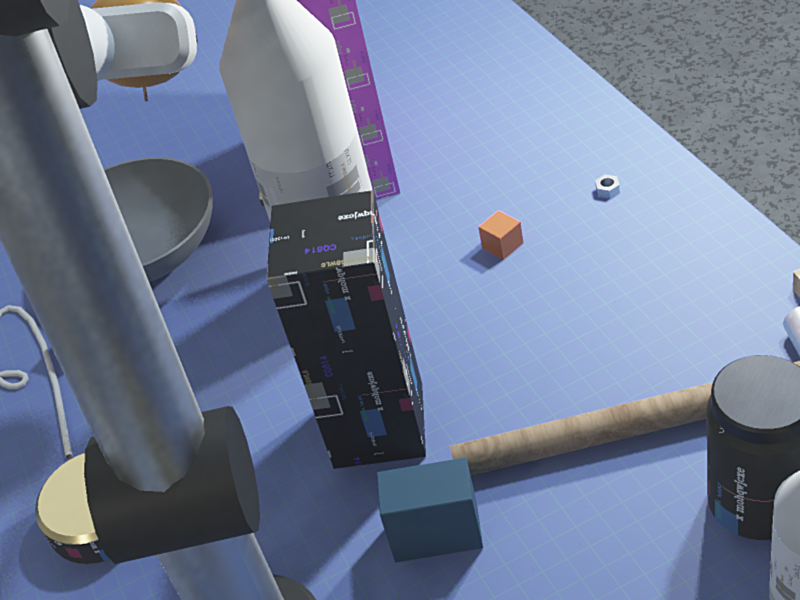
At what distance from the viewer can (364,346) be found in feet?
2.776

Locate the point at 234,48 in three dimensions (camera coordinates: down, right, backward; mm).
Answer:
(-181, -119, -898)

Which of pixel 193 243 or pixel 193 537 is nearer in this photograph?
pixel 193 537

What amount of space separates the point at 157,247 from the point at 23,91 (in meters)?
0.636

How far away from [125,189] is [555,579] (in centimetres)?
58.1

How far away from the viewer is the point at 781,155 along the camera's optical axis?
2269 millimetres

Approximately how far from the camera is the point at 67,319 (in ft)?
1.937

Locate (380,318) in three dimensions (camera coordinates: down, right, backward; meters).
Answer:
(0.012, -0.013, -0.827)

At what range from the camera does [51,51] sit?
53.6 centimetres

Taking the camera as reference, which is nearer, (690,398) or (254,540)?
(254,540)

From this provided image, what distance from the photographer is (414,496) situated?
0.838m

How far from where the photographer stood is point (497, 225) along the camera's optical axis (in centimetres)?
106.1

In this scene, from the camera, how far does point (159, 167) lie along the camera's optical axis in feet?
3.860

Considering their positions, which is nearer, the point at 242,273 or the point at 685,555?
the point at 685,555

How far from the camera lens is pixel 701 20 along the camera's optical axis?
2.604 m

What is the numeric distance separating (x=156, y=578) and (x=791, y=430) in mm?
454

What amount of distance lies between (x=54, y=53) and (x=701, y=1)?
2313mm
